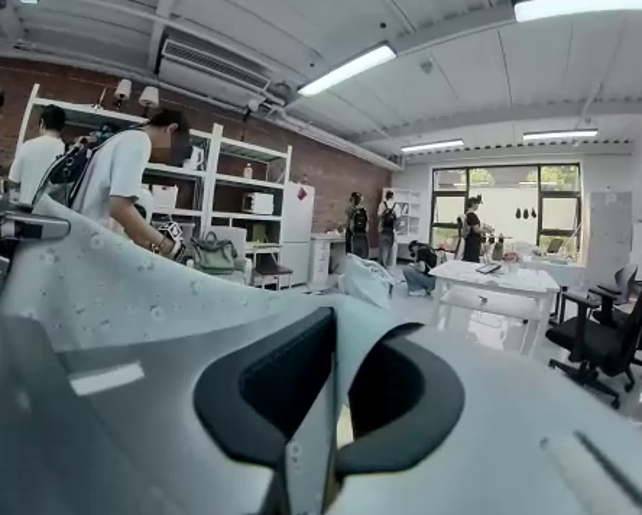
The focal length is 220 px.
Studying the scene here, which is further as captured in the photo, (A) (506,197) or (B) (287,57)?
(A) (506,197)

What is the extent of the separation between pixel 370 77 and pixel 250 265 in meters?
2.640

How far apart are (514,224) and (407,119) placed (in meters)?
3.338

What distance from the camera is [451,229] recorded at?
4543 millimetres

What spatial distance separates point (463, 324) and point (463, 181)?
3.545m

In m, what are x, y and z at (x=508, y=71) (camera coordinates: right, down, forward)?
(2.127, -1.983, 1.359)

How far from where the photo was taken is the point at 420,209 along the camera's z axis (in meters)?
4.824

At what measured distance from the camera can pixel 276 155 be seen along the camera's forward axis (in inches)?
105.44

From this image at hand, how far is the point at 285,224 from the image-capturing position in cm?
300.3

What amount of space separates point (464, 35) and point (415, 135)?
2421 mm

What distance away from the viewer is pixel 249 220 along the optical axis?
3.005 meters

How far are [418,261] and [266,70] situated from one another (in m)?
3.406

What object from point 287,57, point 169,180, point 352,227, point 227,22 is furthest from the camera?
point 352,227

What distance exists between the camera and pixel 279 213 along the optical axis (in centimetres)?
291.1

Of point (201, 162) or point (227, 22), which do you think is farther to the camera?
point (201, 162)

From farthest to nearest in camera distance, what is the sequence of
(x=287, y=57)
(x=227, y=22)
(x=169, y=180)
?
1. (x=169, y=180)
2. (x=287, y=57)
3. (x=227, y=22)

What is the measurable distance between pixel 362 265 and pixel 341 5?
6.951ft

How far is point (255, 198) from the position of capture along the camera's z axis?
2.605m

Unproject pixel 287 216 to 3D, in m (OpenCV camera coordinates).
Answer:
(-0.476, -0.559, 2.978)

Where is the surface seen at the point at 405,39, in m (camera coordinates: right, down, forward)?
(0.770, -1.987, 1.300)

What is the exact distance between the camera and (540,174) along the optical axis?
10.226 feet

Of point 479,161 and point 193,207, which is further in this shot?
point 479,161

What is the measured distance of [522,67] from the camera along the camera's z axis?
1205 millimetres
